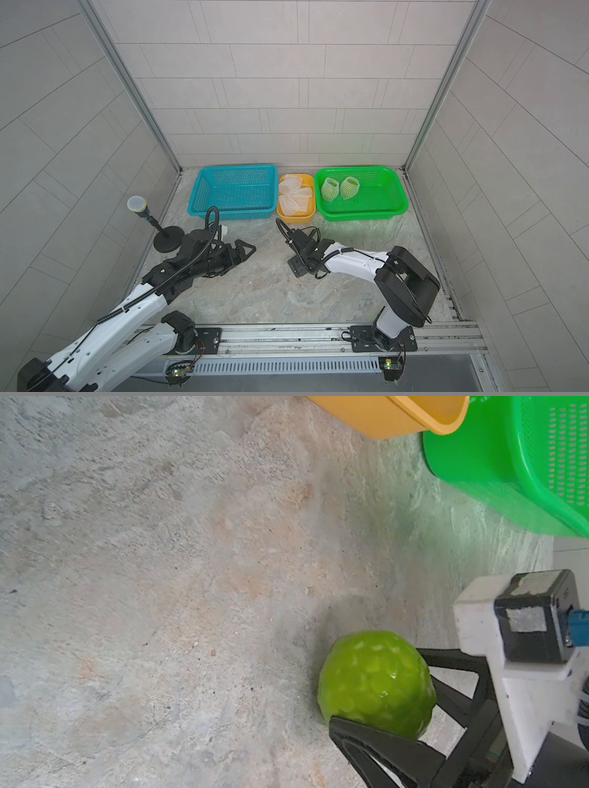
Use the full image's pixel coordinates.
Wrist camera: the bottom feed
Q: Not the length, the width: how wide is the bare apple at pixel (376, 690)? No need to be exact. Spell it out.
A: Seven centimetres.
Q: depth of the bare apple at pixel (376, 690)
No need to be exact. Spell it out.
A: Twenty-seven centimetres.
